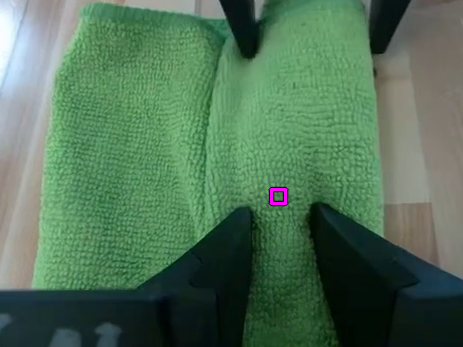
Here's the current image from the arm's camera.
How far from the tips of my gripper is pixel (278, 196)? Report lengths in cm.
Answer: 1.2 cm
